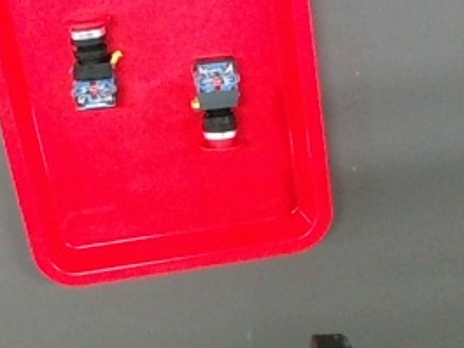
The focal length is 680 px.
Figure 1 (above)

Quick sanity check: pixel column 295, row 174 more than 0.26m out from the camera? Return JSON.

{"estimate": true}

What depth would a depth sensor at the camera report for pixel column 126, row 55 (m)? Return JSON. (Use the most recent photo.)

{"estimate_m": 0.559}

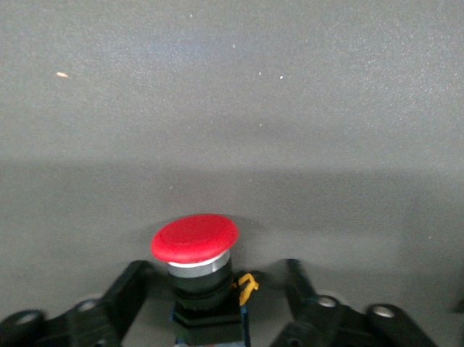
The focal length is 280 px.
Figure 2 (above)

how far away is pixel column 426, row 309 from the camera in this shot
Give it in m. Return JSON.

{"estimate_m": 0.147}

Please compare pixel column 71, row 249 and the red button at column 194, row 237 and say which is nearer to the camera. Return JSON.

{"estimate": "red button at column 194, row 237"}

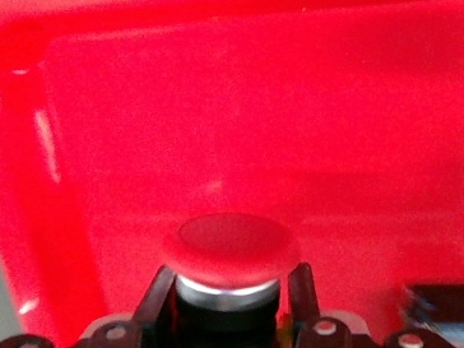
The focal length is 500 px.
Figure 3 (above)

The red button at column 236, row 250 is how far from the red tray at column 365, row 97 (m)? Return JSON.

{"estimate_m": 0.087}

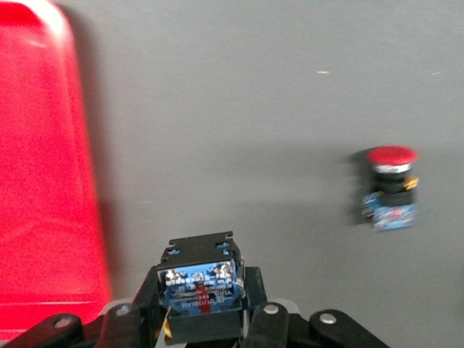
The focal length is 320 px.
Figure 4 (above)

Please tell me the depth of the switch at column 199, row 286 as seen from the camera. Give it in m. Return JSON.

{"estimate_m": 0.135}

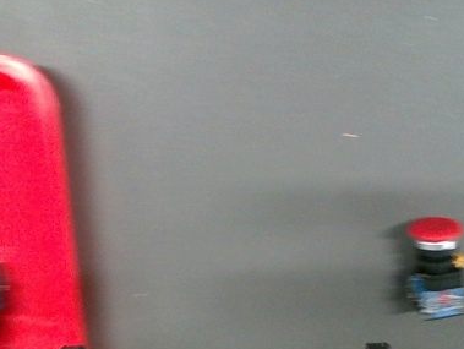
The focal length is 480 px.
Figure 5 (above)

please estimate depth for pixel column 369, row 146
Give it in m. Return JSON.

{"estimate_m": 0.361}

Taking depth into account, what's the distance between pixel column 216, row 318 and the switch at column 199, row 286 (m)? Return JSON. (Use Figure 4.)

{"estimate_m": 0.016}

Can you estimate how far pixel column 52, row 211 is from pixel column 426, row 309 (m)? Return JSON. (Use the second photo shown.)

{"estimate_m": 0.200}

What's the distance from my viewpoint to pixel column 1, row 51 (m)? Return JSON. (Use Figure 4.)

{"estimate_m": 0.271}

